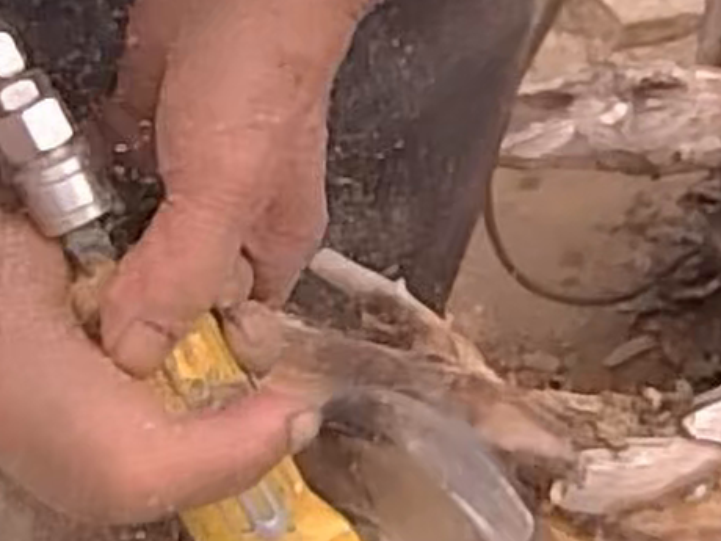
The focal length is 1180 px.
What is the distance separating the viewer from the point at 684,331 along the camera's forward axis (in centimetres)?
142.3

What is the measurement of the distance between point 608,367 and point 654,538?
1014 millimetres

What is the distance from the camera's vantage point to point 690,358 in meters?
1.398

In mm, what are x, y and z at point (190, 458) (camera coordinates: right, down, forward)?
(-50, 56, 346)

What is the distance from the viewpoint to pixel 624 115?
0.920m

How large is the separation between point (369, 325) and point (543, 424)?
0.382 ft

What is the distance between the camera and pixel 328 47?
0.358m

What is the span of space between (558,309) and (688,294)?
16.0 cm

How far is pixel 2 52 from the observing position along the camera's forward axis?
343 mm

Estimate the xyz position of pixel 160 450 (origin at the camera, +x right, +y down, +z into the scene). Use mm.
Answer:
(-59, 53, 343)

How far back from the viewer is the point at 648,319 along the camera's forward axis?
1439 millimetres

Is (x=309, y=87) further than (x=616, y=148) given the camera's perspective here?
No

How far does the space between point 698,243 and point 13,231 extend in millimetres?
1274

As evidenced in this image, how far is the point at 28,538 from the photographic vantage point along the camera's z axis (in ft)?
1.556

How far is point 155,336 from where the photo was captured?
347 millimetres

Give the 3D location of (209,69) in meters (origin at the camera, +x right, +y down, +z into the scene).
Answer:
(-0.044, -0.058, 0.344)

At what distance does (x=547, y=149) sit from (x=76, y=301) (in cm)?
61.9

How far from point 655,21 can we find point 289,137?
5.247 ft

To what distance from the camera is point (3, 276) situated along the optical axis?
0.347 m
